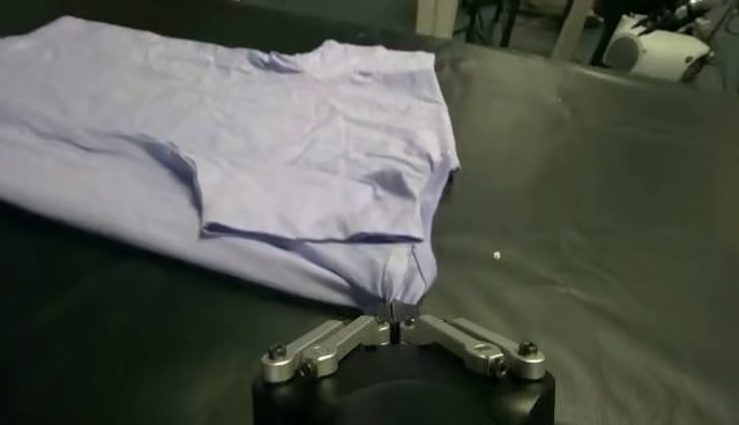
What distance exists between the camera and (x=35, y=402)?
0.202 meters

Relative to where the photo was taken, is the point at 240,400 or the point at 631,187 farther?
the point at 631,187

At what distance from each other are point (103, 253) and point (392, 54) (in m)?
0.383

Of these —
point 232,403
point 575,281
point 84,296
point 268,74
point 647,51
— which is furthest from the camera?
point 647,51

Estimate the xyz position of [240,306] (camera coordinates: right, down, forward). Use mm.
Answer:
(-85, 57, 246)

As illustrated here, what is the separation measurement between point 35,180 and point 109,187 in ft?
0.174

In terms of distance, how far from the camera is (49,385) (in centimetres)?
20.8

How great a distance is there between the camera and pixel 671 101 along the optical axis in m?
0.472

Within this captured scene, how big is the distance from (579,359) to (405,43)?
46.5cm

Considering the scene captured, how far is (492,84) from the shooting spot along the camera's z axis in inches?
18.54

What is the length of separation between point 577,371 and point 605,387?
0.054 feet

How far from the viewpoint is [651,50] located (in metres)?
2.187

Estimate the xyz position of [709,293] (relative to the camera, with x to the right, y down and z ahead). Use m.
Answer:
(0.246, 0.055, 0.274)

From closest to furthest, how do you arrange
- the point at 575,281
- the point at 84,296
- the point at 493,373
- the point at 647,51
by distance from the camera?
1. the point at 493,373
2. the point at 84,296
3. the point at 575,281
4. the point at 647,51

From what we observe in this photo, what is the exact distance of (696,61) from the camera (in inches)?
85.77

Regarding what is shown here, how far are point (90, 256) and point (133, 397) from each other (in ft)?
0.374

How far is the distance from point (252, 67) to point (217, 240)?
27.2 centimetres

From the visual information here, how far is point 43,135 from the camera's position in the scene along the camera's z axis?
0.334m

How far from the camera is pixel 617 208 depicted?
13.04 inches

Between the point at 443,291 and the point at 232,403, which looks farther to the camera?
the point at 443,291

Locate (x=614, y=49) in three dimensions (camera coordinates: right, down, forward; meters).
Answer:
(1.504, -1.046, 2.327)

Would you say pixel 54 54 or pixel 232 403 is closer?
pixel 232 403

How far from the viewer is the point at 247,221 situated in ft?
0.888
